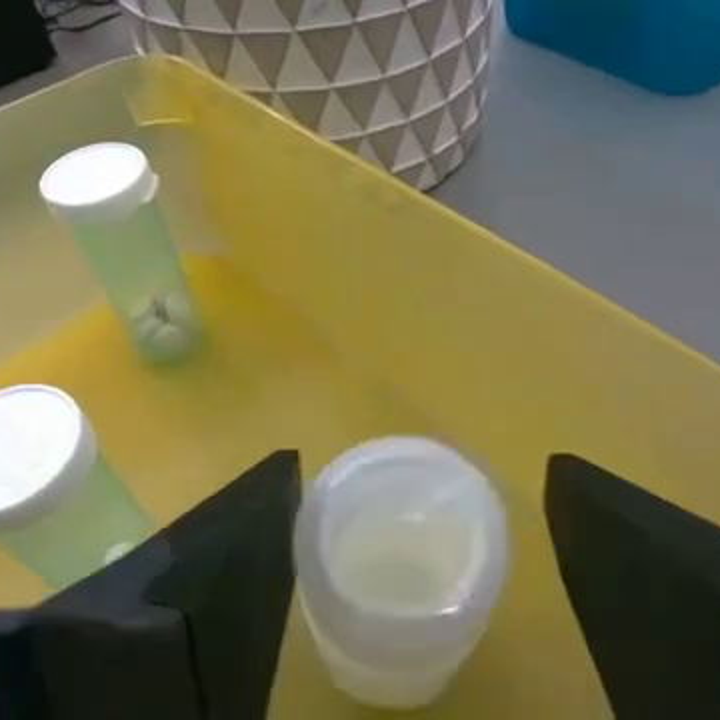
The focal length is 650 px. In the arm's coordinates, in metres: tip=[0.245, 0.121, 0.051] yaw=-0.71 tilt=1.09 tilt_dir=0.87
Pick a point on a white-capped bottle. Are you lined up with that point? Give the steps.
White-capped bottle: at (401, 567)
Spot straight below the gripper: (427, 478)
Offset right in the image: about -0.005 m
Offset up in the image: about -0.019 m
Image right, in the arm's axes = (cos(yaw), sin(yaw)) = (cos(-0.71), sin(-0.71)) = (0.758, -0.652)
Image up, in the arm's axes = (-sin(yaw), cos(yaw)) = (0.652, 0.758)
Move = offset right * image right + offset up * image up = -0.005 * (0.758, -0.652) + (-0.019) * (0.652, 0.758) = (-0.016, -0.011) m
Target = tip + move = (0.245, 0.121) + (-0.016, -0.011) = (0.229, 0.110) m
Distance to move = sqrt((-0.016)^2 + (-0.011)^2) = 0.019 m
Lined up (within 0.02 m)? 0.019 < 0.02, so yes
